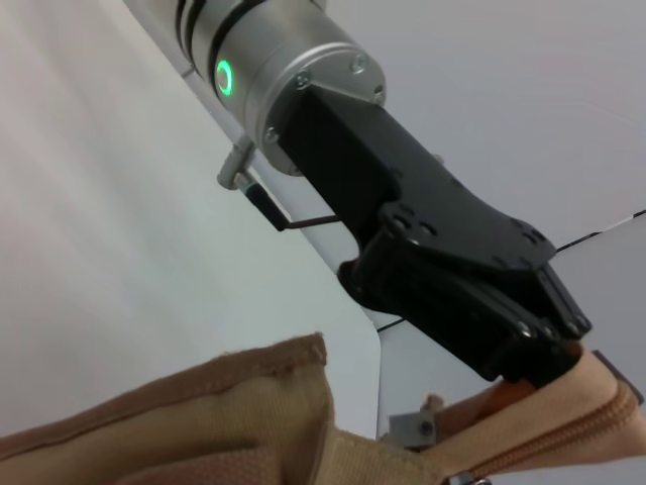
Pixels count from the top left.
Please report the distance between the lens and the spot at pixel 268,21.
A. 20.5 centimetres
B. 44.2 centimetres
A.
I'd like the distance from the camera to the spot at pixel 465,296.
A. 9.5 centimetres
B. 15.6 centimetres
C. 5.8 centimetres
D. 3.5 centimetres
B.
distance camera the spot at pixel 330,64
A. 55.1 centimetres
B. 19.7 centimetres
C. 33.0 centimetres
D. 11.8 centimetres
B.
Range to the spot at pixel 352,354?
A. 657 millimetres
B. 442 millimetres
A.
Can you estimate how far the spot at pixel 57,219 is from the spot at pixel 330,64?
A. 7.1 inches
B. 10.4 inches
B.
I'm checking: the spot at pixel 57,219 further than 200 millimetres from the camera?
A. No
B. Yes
B.
